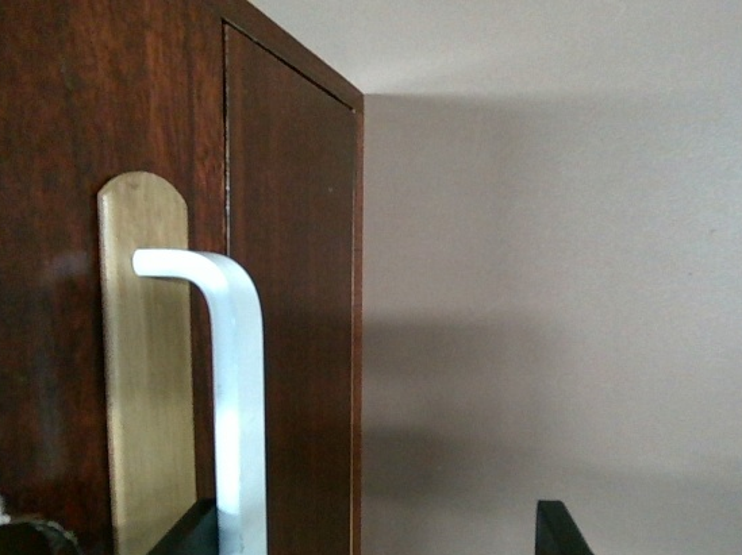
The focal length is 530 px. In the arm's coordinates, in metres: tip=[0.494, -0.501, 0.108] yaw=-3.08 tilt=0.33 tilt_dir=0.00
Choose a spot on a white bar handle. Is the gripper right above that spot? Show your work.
White bar handle: pixel (239, 446)
Where the gripper would land: (470, 431)
Error right in the picture ≈ -0.023 m
Error up in the picture ≈ 0.034 m (measured in the arm's xy plane; from this camera angle, the point appears below the landing spot)
Picture right, in the arm's axes = (cos(yaw), sin(yaw)) = (cos(-3.08), sin(-3.08)) = (-0.998, -0.062)
Picture up, in the arm's axes = (-sin(yaw), cos(yaw)) = (0.062, -0.998)
Move = error right · picture right + error up · picture up = -0.023 · (-0.998, -0.062) + 0.034 · (0.062, -0.998) = (0.025, -0.033) m
New position = tip + move = (0.494, -0.501) + (0.025, -0.033) = (0.519, -0.534) m
Distance to move = √(0.025² + (-0.033)²) = 0.041 m
Lined up (within 0.02 m)? 0.041 ≥ 0.02, so no
